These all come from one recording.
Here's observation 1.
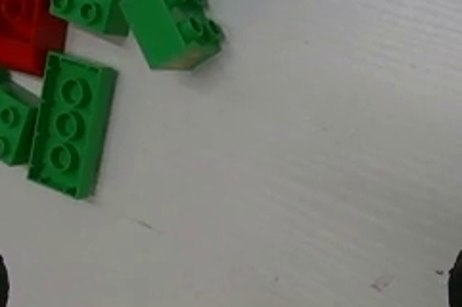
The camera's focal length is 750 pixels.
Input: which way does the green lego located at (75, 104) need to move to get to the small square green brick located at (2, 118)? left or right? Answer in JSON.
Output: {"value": "left"}
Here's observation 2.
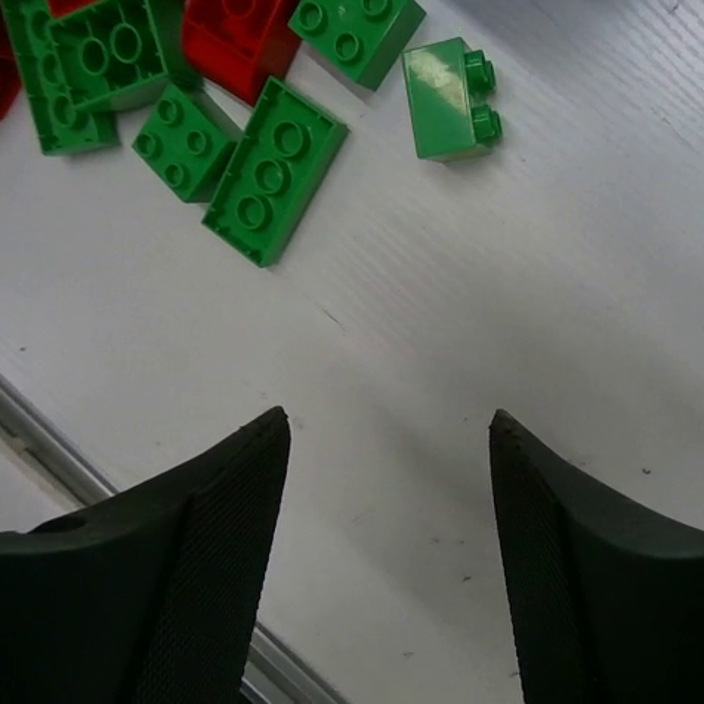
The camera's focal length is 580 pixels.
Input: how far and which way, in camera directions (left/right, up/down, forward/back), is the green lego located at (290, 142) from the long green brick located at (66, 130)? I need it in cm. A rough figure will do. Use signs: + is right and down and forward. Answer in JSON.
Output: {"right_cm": 10, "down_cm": 2, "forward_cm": -3}
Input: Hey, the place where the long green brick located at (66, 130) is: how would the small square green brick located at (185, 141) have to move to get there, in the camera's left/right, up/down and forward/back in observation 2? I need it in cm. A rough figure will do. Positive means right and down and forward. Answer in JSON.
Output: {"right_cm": -6, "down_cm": -2, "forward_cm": 3}
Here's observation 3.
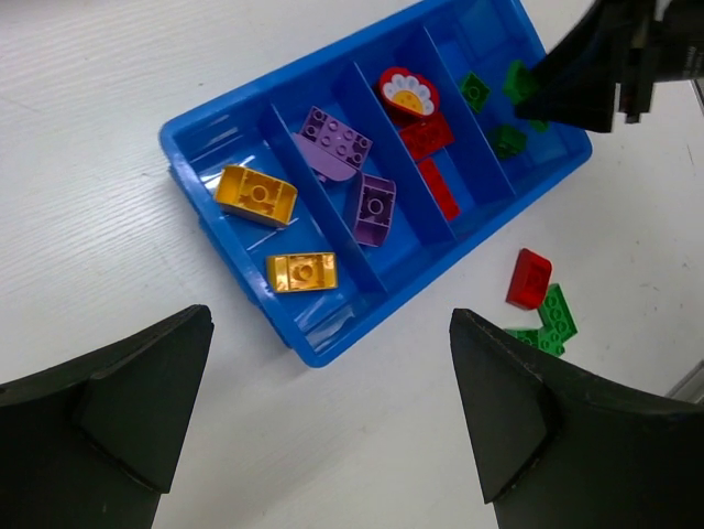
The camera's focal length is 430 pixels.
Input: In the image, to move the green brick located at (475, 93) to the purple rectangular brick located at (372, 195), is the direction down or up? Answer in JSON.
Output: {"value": "down"}
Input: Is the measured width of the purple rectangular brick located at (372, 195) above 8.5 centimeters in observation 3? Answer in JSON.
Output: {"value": false}
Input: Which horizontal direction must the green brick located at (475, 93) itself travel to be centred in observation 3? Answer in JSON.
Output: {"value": "left"}
